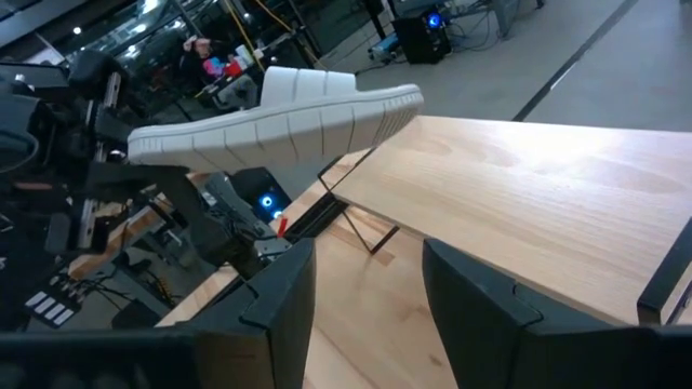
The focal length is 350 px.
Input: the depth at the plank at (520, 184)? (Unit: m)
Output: 0.36
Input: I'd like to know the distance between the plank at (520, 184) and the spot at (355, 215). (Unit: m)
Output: 0.40
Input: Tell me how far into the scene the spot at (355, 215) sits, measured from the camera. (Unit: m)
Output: 0.73
